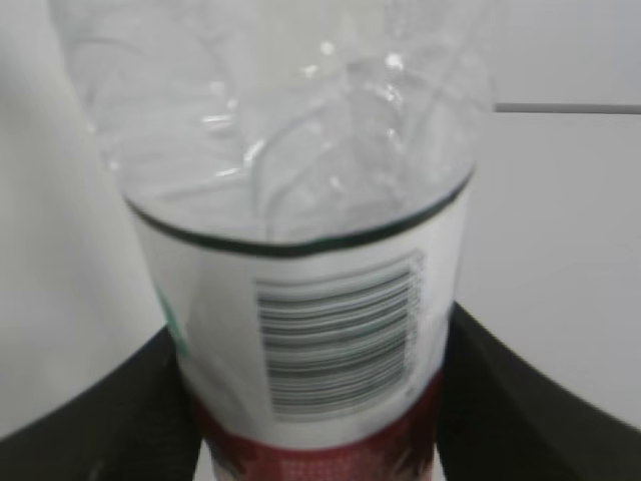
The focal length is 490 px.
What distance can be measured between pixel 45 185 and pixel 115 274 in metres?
0.052

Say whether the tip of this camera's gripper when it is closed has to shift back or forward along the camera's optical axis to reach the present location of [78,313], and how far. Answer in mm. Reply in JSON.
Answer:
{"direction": "forward", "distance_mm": 89}

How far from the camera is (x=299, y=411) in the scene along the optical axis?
69 millimetres

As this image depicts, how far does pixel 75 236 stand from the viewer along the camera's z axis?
0.208 m

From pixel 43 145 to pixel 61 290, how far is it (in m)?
0.059

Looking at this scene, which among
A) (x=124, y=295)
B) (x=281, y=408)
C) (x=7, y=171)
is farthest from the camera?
(x=124, y=295)

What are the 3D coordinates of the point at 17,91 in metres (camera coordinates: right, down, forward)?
(-0.115, -0.050, 0.187)

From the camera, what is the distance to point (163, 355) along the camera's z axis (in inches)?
3.48

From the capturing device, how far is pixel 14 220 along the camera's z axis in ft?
0.600

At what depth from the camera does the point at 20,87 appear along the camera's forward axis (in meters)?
0.188

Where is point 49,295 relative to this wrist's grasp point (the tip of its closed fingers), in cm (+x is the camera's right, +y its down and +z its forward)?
(-10.7, 0.3, 7.6)

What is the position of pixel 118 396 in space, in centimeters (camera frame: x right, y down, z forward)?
(-3.1, 2.7, 7.6)

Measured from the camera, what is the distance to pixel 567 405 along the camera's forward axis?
0.074m

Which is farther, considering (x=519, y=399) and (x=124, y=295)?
(x=124, y=295)

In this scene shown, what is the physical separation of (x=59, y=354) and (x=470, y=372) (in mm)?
179

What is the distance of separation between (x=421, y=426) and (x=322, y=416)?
2.9cm

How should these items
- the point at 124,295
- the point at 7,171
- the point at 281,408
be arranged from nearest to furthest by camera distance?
the point at 281,408, the point at 7,171, the point at 124,295

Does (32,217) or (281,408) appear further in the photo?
(32,217)

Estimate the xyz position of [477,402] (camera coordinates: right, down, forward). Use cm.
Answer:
(2.5, 3.0, 8.2)

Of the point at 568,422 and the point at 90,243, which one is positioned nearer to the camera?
the point at 568,422

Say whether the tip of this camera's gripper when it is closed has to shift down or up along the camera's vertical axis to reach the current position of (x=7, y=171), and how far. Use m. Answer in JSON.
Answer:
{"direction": "up", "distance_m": 0.044}

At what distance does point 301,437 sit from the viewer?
71 millimetres

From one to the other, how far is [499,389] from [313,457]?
0.101 ft

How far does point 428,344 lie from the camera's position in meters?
0.105

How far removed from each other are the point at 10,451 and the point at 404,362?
0.054m

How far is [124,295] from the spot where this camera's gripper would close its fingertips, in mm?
148

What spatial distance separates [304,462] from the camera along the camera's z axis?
73 mm
